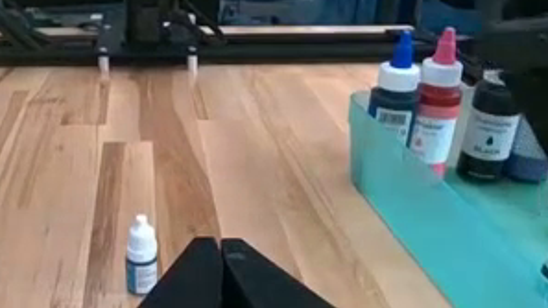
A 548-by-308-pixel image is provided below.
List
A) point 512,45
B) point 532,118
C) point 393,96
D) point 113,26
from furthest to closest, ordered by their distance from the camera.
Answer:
point 113,26, point 393,96, point 532,118, point 512,45

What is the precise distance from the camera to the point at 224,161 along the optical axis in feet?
1.67

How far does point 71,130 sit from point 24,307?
0.833 ft

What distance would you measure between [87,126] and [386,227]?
288 millimetres

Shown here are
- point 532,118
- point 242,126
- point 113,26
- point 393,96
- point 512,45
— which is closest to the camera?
point 512,45

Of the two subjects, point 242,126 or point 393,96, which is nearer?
point 393,96

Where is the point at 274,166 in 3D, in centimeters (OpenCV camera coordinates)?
(-0.2, 1.1, 50.7)

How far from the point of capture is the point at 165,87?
662 mm

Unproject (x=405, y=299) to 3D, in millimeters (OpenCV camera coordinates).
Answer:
(74, 85, 367)

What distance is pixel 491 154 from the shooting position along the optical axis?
49.5cm

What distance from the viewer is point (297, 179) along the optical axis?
49.0 cm

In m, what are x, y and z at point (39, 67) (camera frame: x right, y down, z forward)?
(-0.288, -0.107, 0.703)

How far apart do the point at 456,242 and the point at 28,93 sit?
46.7 centimetres

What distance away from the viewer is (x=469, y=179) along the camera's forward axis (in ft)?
1.68

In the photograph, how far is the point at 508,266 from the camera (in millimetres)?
313

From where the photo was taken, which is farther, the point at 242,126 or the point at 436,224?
the point at 242,126

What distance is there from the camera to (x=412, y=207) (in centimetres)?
40.3

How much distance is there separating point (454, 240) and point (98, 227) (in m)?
0.22

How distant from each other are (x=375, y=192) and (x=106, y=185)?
7.95 inches

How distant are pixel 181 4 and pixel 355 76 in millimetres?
224

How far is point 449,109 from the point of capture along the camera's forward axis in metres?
0.46

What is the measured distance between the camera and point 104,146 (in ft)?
1.70

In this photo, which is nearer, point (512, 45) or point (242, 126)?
point (512, 45)
